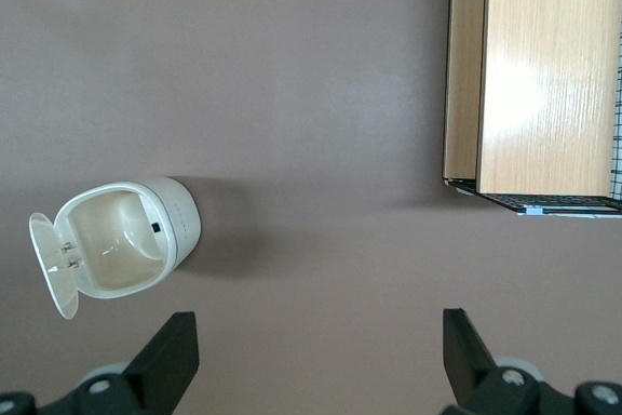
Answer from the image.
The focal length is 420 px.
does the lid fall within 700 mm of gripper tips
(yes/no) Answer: yes
